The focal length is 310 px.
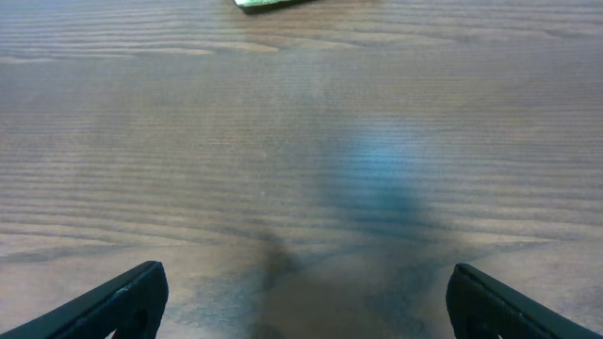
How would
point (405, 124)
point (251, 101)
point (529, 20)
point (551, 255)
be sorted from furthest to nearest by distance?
point (529, 20), point (251, 101), point (405, 124), point (551, 255)

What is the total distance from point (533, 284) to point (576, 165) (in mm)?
93

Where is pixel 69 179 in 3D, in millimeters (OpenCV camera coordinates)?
(-177, 7, 228)

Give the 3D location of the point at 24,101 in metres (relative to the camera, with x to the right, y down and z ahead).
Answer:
(-0.253, -0.062, 0.274)

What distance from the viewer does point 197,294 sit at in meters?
0.181

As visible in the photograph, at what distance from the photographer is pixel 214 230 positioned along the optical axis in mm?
200

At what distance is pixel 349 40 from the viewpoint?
0.282 metres

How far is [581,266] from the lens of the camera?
6.79 inches

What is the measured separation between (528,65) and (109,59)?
1.239 feet

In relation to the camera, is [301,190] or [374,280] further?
[301,190]

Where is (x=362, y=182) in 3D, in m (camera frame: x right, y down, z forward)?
(0.040, 0.008, 0.209)

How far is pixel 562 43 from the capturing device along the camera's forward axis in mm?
260

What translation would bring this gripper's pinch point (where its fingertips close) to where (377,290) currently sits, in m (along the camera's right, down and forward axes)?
(0.043, 0.035, 0.079)

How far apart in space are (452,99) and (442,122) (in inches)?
1.04

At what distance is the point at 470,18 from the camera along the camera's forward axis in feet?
0.939

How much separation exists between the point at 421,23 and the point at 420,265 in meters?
0.227

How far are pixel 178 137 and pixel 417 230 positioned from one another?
0.615 ft

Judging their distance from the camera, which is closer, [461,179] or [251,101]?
[461,179]

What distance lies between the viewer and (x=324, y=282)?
179 mm

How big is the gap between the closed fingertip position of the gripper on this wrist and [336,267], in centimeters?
9.3

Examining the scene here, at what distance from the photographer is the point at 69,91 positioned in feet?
0.907

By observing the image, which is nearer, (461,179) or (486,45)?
(461,179)

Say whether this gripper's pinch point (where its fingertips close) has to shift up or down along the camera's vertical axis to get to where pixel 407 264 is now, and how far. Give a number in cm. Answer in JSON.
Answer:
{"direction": "down", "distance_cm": 2.2}

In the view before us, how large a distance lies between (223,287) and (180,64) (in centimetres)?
20.8

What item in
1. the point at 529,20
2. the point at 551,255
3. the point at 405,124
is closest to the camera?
the point at 551,255

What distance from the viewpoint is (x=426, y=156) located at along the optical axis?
215mm

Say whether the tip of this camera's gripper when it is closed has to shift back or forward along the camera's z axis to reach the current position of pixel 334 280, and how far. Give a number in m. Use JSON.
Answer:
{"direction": "forward", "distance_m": 0.083}
